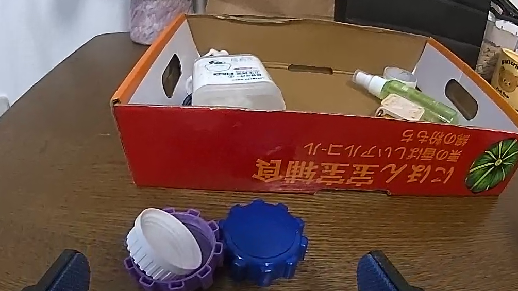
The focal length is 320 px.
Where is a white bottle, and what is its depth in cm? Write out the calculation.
Location: (235, 83)
Endpoints: (192, 77), (274, 82)
Span in pixels = sqrt((274 - 192)^2 + (82 - 77)^2) = 82 px
Physical span: about 6.1 cm
Depth = focal length * physical span / span in pixels = 320 * 6.1 / 82 = 23.8 cm
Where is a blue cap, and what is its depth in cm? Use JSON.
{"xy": [264, 247], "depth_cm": 16.6}
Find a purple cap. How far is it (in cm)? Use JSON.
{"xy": [173, 281], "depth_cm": 14.4}
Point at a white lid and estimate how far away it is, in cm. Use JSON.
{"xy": [168, 245], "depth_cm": 15.3}
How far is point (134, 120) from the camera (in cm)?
18.5
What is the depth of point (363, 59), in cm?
36.2
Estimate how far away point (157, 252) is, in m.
0.142
